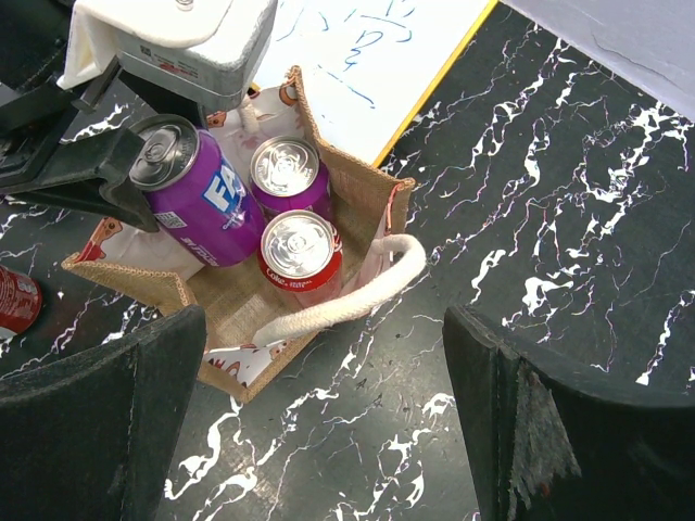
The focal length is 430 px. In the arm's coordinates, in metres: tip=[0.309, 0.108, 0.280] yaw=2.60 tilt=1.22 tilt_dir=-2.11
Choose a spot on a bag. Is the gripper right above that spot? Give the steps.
Bag: at (268, 114)
Going straight down, the gripper lands at: (327, 327)
Error right in the picture ~ -0.051 m
Error up in the picture ~ 0.183 m
Picture right, in the arm's axes = (cos(yaw), sin(yaw)) = (cos(2.60), sin(2.60)) = (-0.857, 0.516)
Picture up, in the arm's axes = (-sin(yaw), cos(yaw)) = (-0.516, -0.857)
Move = error right * picture right + error up * picture up = -0.051 * (-0.857, 0.516) + 0.183 * (-0.516, -0.857) = (-0.051, -0.183) m
Goal = tip + move = (0.309, 0.108) + (-0.051, -0.183) = (0.258, -0.075) m
Distance to move = sqrt((-0.051)**2 + (-0.183)**2) = 0.190 m
Lined up (within 0.02 m)? 0.190 >= 0.02, so no
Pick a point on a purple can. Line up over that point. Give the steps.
Purple can: at (197, 194)
Going straight down, the gripper lands at: (327, 327)
Error right in the picture ~ -0.080 m
Error up in the picture ~ 0.088 m
Picture right, in the arm's axes = (cos(yaw), sin(yaw)) = (cos(2.60), sin(2.60)) = (-0.857, 0.516)
Picture up, in the arm's axes = (-sin(yaw), cos(yaw)) = (-0.516, -0.857)
Move = error right * picture right + error up * picture up = -0.080 * (-0.857, 0.516) + 0.088 * (-0.516, -0.857) = (0.023, -0.117) m
Goal = tip + move = (0.309, 0.108) + (0.023, -0.117) = (0.332, -0.009) m
Distance to move = sqrt(0.023**2 + (-0.117)**2) = 0.119 m
Already lined up (within 0.02 m)? 0.119 >= 0.02, so no
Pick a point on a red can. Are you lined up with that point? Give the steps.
Red can: at (20, 293)
Going straight down, the gripper lands at: (327, 327)
Error right in the picture ~ -0.284 m
Error up in the picture ~ 0.069 m
Picture right, in the arm's axes = (cos(yaw), sin(yaw)) = (cos(2.60), sin(2.60)) = (-0.857, 0.516)
Picture up, in the arm's axes = (-sin(yaw), cos(yaw)) = (-0.516, -0.857)
Move = error right * picture right + error up * picture up = -0.284 * (-0.857, 0.516) + 0.069 * (-0.516, -0.857) = (0.208, -0.206) m
Goal = tip + move = (0.309, 0.108) + (0.208, -0.206) = (0.517, -0.098) m
Distance to move = sqrt(0.208**2 + (-0.206)**2) = 0.293 m
Lined up (within 0.02 m)? 0.293 >= 0.02, so no
